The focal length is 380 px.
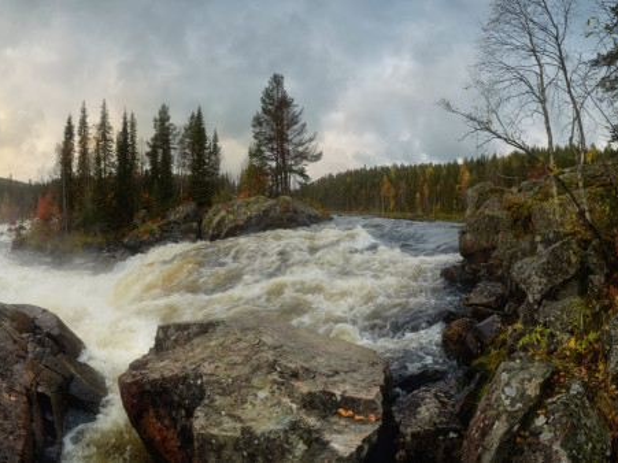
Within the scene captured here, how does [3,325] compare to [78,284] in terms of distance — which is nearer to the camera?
[3,325]

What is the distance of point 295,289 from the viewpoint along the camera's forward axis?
1405cm

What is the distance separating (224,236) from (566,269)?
22.1 m

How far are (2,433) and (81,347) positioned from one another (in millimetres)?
4615

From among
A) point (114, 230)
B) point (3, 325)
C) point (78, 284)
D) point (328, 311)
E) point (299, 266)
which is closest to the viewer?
point (3, 325)

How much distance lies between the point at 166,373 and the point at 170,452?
4.13 ft

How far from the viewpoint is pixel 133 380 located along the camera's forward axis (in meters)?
6.58

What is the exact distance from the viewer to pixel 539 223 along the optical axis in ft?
45.0

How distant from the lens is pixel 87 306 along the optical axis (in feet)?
51.9

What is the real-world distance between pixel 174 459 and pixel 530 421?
533 centimetres

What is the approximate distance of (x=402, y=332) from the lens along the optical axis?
10765 mm

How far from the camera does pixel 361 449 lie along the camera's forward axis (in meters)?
4.92

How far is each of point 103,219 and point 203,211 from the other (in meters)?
11.6

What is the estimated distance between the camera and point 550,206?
44.7 ft

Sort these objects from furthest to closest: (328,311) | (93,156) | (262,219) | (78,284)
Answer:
(93,156) → (262,219) → (78,284) → (328,311)

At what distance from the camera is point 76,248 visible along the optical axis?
37911 millimetres

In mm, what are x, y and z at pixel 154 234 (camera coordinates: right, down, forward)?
(-14747, 310, 35192)

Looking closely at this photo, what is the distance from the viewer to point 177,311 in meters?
13.6

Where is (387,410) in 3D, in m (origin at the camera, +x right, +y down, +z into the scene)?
(1.22, 2.85, 6.20)

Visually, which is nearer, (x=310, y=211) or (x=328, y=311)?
(x=328, y=311)

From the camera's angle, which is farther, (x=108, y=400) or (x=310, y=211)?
(x=310, y=211)

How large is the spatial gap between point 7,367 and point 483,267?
13911 mm

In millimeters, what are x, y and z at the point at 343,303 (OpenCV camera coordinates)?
(1086, 2374, 12770)
